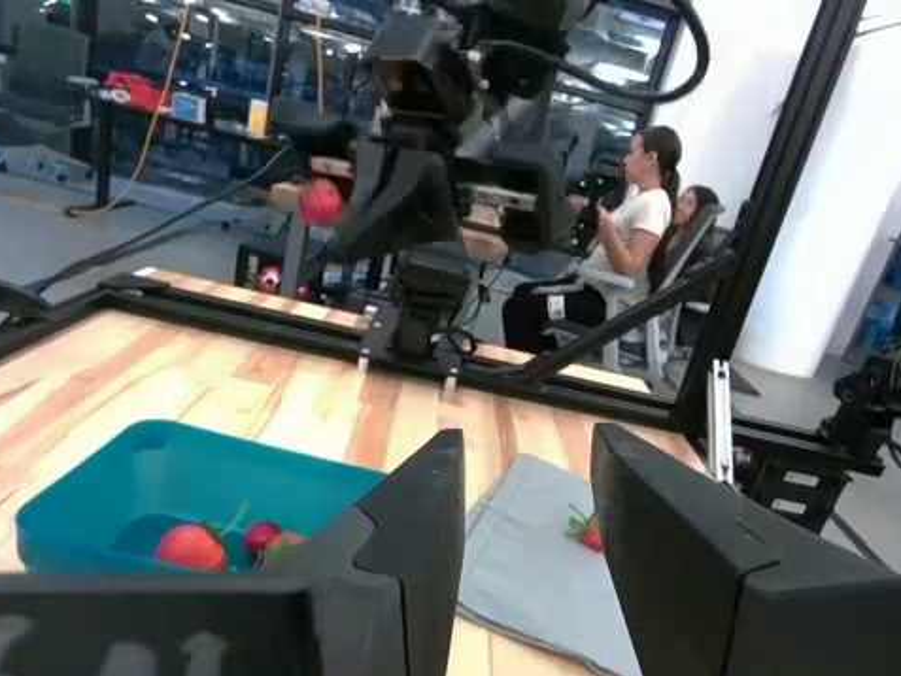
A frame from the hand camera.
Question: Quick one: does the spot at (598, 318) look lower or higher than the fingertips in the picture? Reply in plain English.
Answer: In the picture, the spot at (598, 318) appears higher than the fingertips.

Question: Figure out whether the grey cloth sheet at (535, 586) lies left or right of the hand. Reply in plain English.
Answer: Right, I think.

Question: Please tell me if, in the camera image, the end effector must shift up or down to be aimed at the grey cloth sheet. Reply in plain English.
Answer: Nudge it down.

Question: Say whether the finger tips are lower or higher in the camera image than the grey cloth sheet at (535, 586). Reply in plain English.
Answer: In the camera image, the finger tips appear higher than the grey cloth sheet at (535, 586).

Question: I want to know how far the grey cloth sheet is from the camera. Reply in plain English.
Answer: Approximately 43.4 cm.

